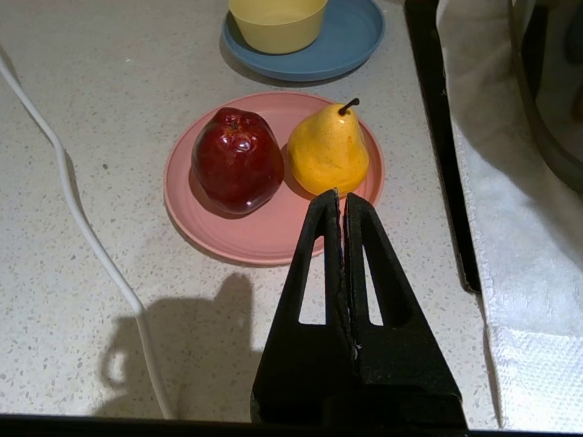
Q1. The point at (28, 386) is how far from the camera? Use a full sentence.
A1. Looking through the camera, the point at (28, 386) is about 28.3 cm away.

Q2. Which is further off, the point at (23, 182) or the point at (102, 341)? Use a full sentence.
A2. Of the pair the point at (23, 182) and the point at (102, 341), the one farther out is the point at (23, 182).

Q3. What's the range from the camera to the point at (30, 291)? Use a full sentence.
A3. The photo places the point at (30, 291) at a depth of 32.2 cm.

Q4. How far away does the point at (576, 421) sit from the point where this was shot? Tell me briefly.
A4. The depth of the point at (576, 421) is 24.8 cm.

